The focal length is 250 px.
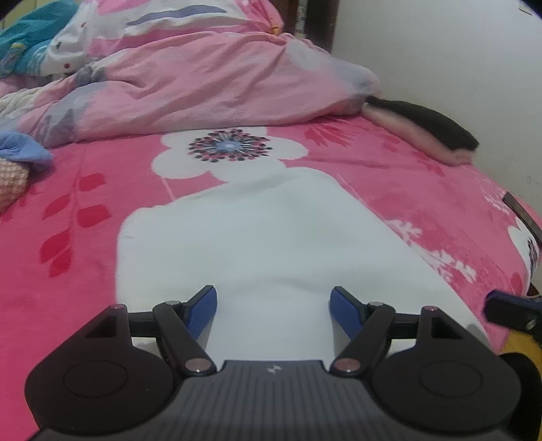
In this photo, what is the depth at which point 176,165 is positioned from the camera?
34.4 centimetres

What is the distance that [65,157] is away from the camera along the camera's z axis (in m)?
0.352

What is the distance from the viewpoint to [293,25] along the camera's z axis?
2254 millimetres

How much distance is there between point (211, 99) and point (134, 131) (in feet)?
0.532

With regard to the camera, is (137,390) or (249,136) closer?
(137,390)

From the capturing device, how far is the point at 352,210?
8.90 inches

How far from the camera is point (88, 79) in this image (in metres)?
0.417

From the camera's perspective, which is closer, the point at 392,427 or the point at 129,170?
the point at 392,427

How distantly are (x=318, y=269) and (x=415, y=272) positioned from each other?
8.0 centimetres

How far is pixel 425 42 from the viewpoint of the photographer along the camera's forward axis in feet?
3.128

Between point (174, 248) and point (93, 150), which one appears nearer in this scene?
point (174, 248)

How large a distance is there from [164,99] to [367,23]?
1729 mm

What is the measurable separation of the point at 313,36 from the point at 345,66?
2168mm

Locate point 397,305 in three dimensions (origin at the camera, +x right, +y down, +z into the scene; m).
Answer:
(0.082, 0.048, 0.147)

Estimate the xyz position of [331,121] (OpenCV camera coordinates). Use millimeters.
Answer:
(139, -263, 548)

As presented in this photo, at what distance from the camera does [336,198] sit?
0.235 metres

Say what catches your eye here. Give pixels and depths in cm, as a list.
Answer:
- white garment (271, 244): 18.8 cm
- pink bedspread (68, 271): 18.5 cm

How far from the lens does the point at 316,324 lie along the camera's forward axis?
141mm
